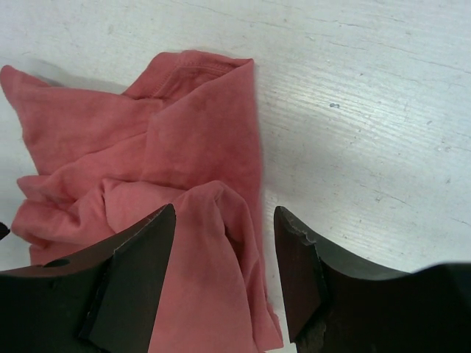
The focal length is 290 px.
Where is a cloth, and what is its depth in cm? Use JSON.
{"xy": [175, 140], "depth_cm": 21.4}
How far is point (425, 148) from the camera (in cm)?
20.3
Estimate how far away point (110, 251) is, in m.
0.084
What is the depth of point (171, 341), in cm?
21.4
